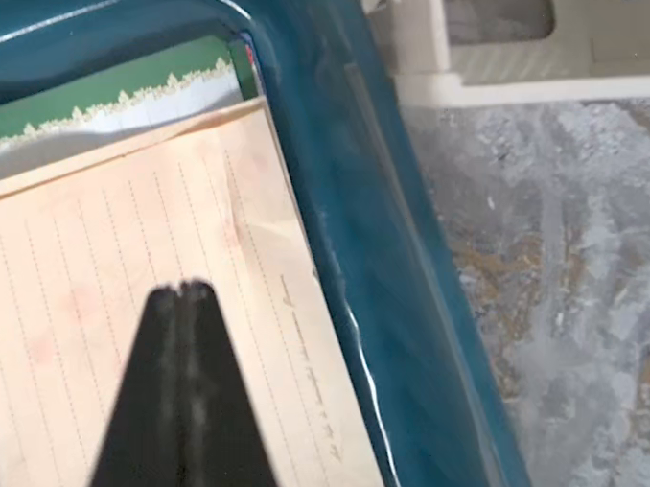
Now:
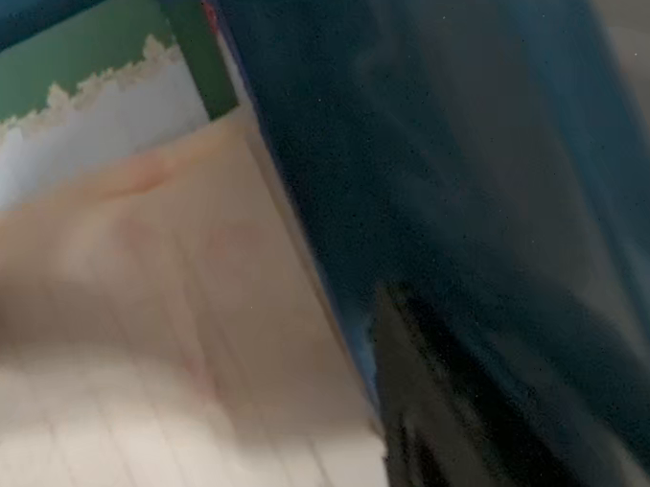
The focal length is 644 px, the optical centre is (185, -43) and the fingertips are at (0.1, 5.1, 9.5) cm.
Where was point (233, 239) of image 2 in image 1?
[253, 161]
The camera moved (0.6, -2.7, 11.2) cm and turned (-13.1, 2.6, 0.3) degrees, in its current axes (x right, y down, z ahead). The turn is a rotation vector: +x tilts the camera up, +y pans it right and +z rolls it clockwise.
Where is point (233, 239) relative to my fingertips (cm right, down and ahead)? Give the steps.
Match in image 1: (253, 161)
Lens distortion: small
Without the rotation = (253, 161) rotated by (13.1, -2.6, -0.3) degrees = (222, 7)
Disparity in y = 7 − 239 = -232 px
Pixels from centre = 7 − (-43) = 50 px
Depth = (focal length × move down − pixels from centre × move ahead) ÷ disparity = (644 × (-2.7) − 50 × 11.2) ÷ (-232) = (-1738.8 − 560) ÷ (-232) = -2298.8 ÷ (-232) = 9.9 cm
Right of the camera ≈ 0.7 cm
Down from the camera ≈ 4.1 cm
Offset = (right, down, depth) − fingertips = (0.7, 4.1, 9.9) − (0.1, 5.1, 9.5) = (0.6, -1.0, 0.4) cm
Is that point where the fingertips would close? maybe
